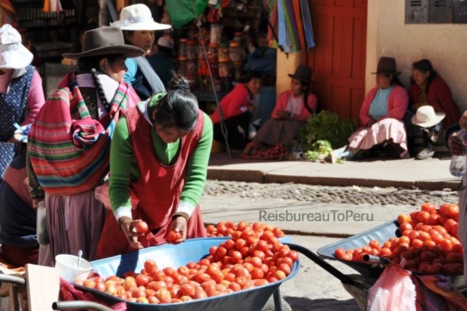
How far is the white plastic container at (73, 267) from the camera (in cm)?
490.2
